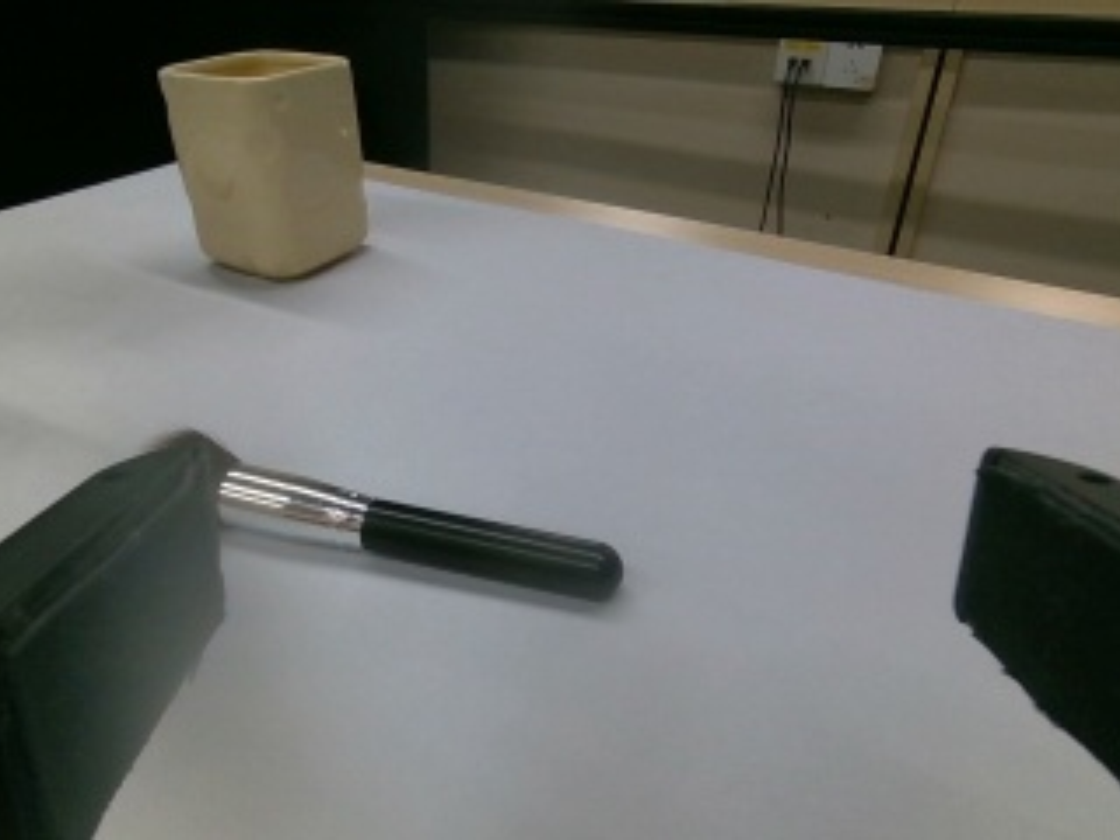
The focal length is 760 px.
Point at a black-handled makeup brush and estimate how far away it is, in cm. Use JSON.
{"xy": [425, 530], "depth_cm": 23.3}
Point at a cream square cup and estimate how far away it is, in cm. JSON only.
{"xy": [264, 159], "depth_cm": 39.0}
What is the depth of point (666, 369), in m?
0.340
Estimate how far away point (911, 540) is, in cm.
24.3
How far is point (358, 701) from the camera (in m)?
0.198
